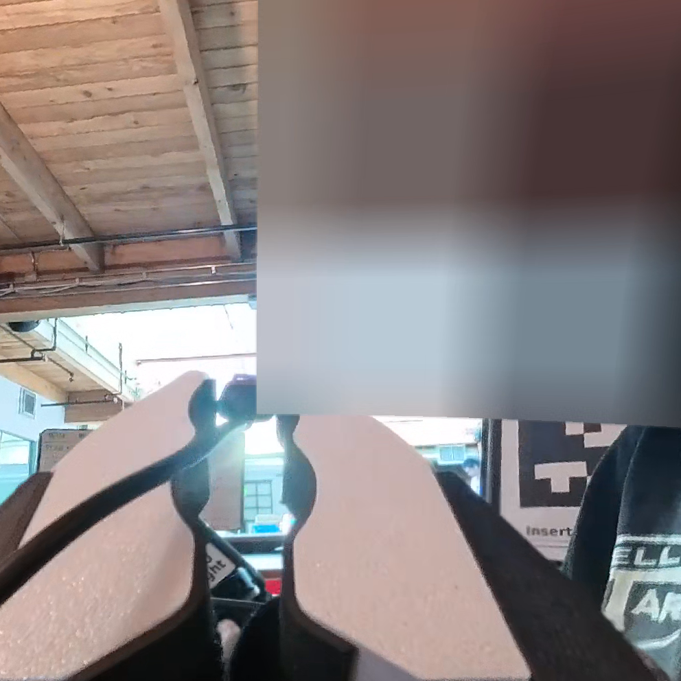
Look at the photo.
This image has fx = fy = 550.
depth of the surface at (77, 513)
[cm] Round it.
Close to 7 centimeters.

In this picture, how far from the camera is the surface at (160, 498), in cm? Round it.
Around 8 centimeters.

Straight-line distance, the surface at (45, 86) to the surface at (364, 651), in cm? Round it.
It's about 389 centimeters.

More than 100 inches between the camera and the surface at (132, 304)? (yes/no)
yes

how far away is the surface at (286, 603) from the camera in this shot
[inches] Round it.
3 inches from the camera.

